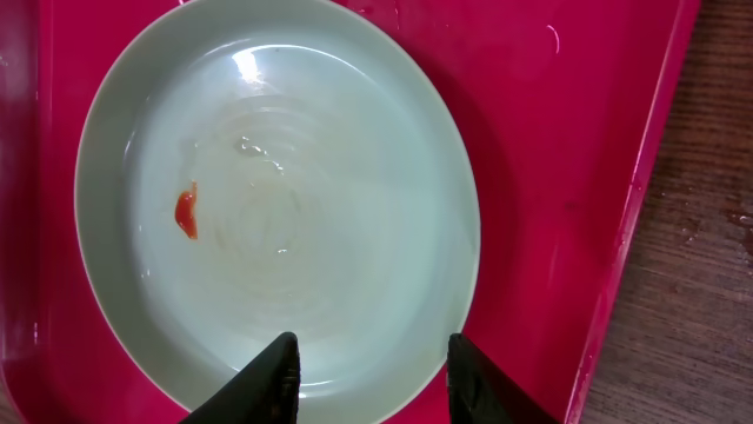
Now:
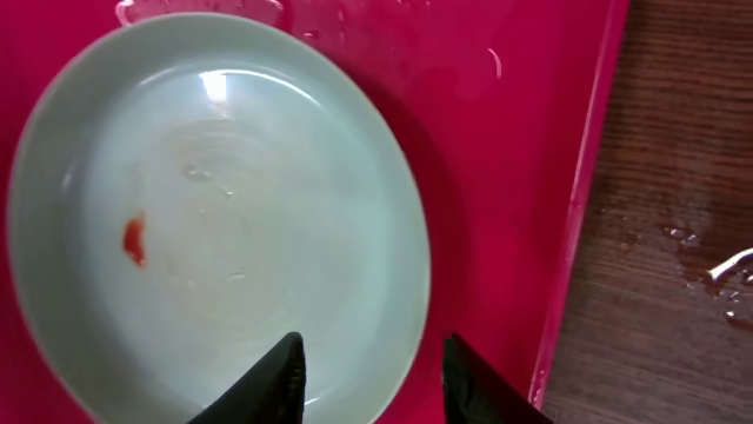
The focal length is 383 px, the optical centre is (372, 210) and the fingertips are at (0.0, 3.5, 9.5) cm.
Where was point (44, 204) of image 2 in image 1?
[106, 175]
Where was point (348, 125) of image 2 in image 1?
[401, 101]
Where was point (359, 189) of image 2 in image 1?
[410, 167]
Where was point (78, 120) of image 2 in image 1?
[137, 95]
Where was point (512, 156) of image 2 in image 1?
[569, 136]
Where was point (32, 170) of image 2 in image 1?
[97, 142]
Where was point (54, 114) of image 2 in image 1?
[116, 90]
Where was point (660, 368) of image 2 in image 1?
[717, 360]
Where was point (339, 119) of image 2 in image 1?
[391, 95]
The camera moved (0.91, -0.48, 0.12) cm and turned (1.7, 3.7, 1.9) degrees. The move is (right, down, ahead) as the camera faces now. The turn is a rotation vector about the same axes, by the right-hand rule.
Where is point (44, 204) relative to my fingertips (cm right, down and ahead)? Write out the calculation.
Same point in image 1: (106, 175)
Lens distortion: small
With the camera's turn undone = (106, 175) rotated by (-1.7, -3.7, -1.9) degrees = (67, 195)
Shift in x = 67 - 44 = 23 px
Pixels from centre = 67 - 372 = -305 px
Depth = (focal length × move right - pixels from centre × move ahead) / shift = (383 × 0.91 - (-305) × 0.12) / 23 = (348.53 - (-36.6)) / 23 = 385.13 / 23 = 16.7 cm
Right of the camera ≈ -14.5 cm
Down from the camera ≈ -0.3 cm
From the fingertips = (right, down, depth) - fingertips = (-14.5, -0.3, 16.7) - (0.0, 3.5, 9.5) = (-14.5, -3.8, 7.2) cm
Would closing now pinch that exact spot? no
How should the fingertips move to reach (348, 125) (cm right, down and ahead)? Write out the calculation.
Same point in image 1: (401, 101)
Lens distortion: small
With the camera's turn undone = (401, 101) rotated by (-1.7, -3.7, -1.9) degrees = (373, 113)
Shift in x = 373 - 348 = 25 px
Pixels from centre = 373 - 372 = 1 px
Depth = (focal length × move right - pixels from centre × move ahead) / shift = (383 × 0.91 - 1 × 0.12) / 25 = (348.53 - 0.12) / 25 = 348.41 / 25 = 13.9 cm
Right of the camera = (x - centre x) × depth / focal length = (348 - 372) × 13.9 / 383 = -0.9 cm
Down from the camera = (y - centre y) × depth / focal length = (125 - 210) × 13.9 / 383 = -3.1 cm
From the fingertips = (right, down, depth) - fingertips = (-0.9, -3.1, 13.9) - (0.0, 3.5, 9.5) = (-0.9, -6.6, 4.4) cm
Would closing now pinch that exact spot? no
